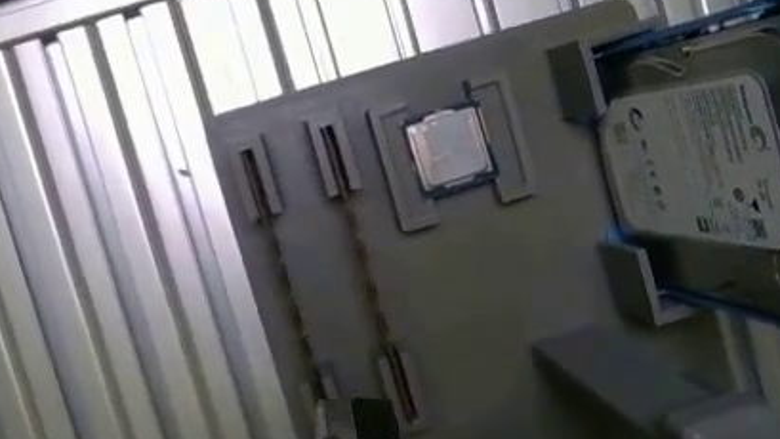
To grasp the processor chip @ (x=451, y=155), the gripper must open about 0.03 meters.
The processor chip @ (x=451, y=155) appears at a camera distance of 0.34 meters.
